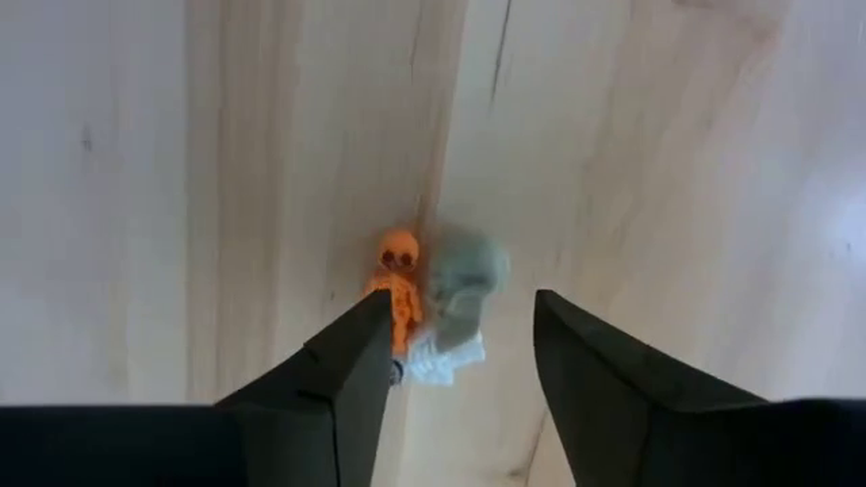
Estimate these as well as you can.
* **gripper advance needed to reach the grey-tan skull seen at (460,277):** 0.014 meters.
